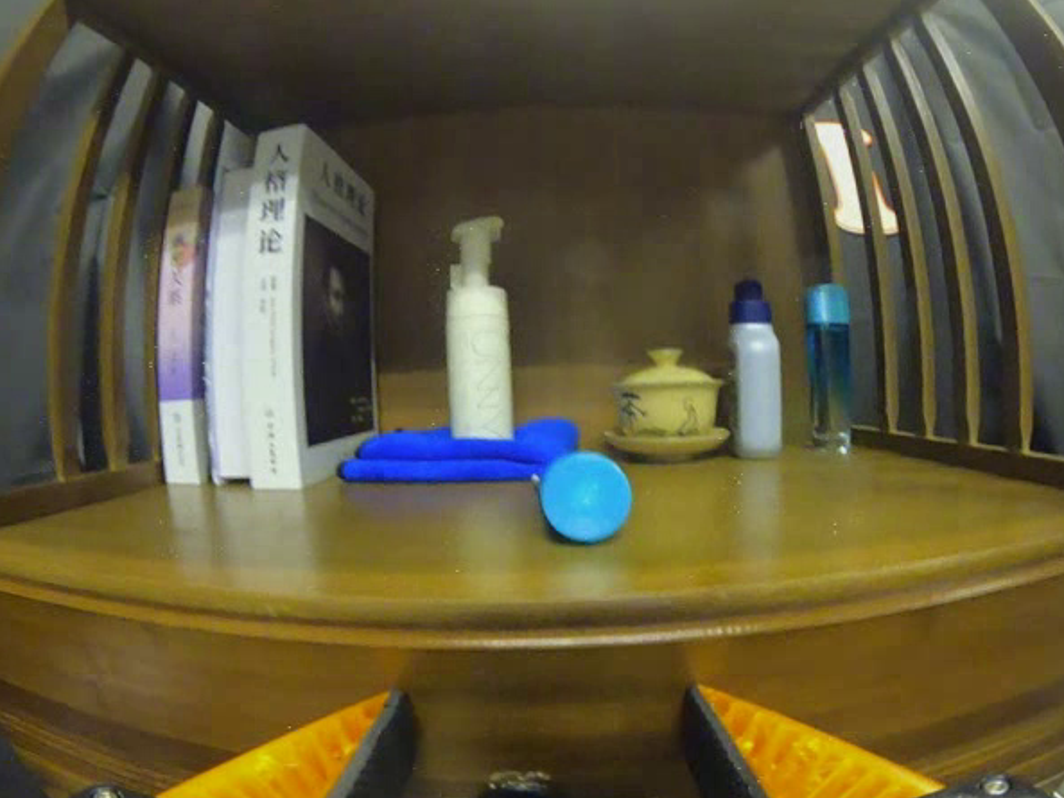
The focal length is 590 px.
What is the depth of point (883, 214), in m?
0.355
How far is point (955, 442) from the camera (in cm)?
29.8
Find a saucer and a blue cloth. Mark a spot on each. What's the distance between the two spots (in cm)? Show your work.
Saucer: at (650, 445), depth ≈ 37.8 cm
Blue cloth: at (404, 454), depth ≈ 35.1 cm
Offset in the image plane ≈ 15.4 cm
Depth offset = 37.8 - 35.1 = 2.7 cm
Straight-line distance = √(offset in the image plane² + depth offset²) = √(15.4² + 2.7²) = 15.6 cm
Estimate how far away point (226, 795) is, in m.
0.082
